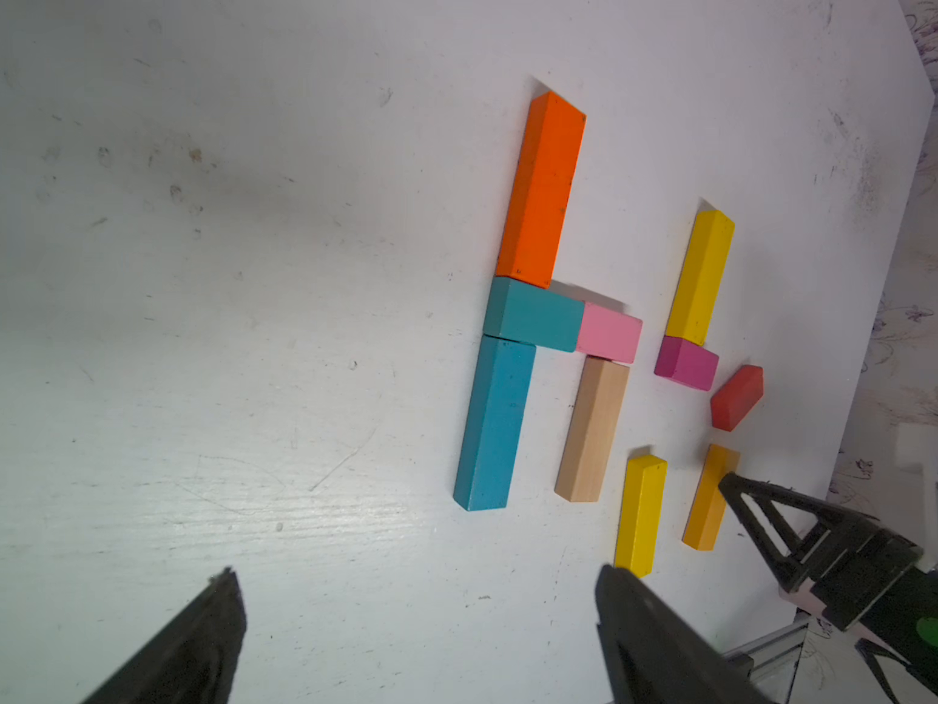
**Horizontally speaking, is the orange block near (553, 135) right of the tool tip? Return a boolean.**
true

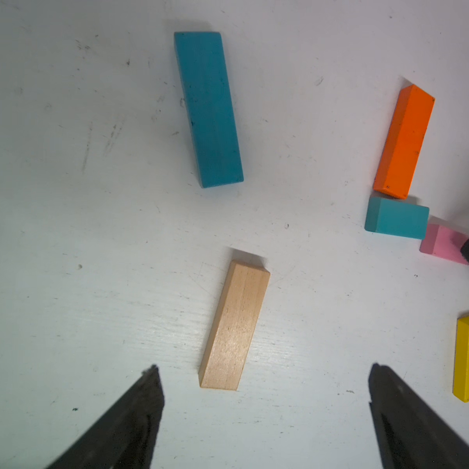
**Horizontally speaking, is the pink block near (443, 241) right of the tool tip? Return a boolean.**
true

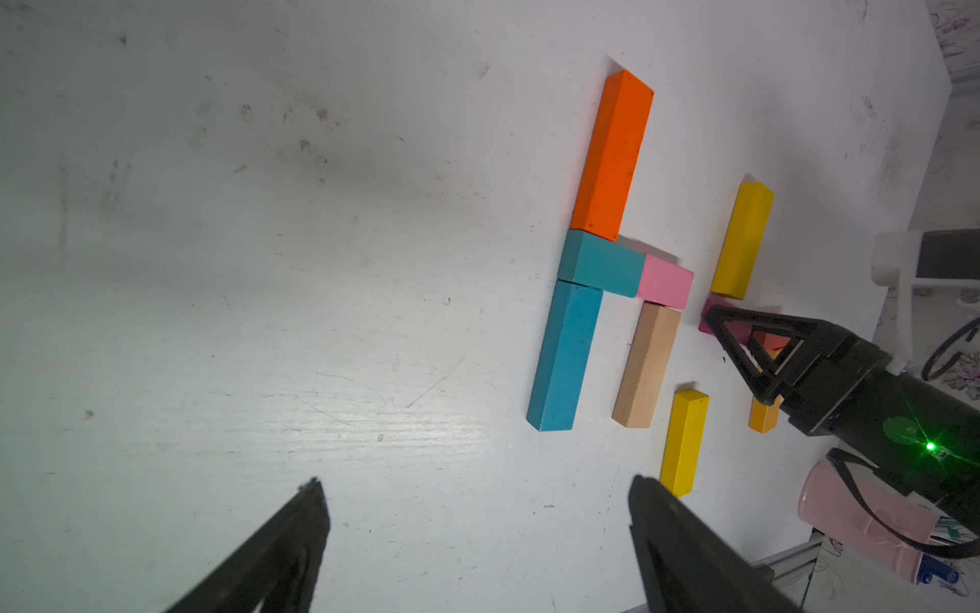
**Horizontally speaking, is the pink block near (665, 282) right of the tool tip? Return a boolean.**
true

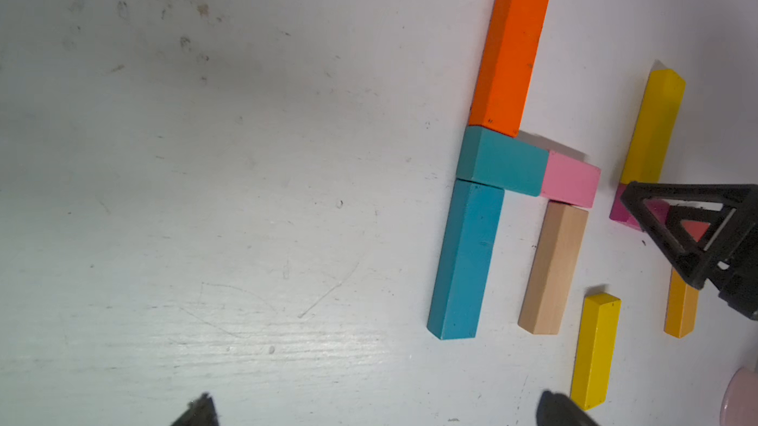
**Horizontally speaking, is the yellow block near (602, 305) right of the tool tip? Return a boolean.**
true

